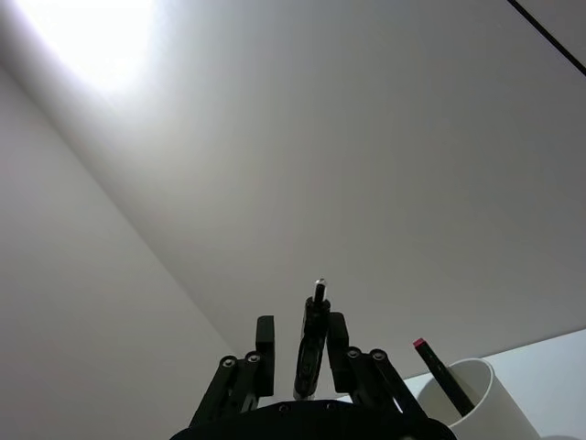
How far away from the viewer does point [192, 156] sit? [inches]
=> 27.8 in.
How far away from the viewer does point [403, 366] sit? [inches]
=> 24.8 in.
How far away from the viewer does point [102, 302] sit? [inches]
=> 30.1 in.
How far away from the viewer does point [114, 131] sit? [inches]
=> 32.1 in.
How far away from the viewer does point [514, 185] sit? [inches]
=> 16.3 in.
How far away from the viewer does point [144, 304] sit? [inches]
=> 32.0 in.
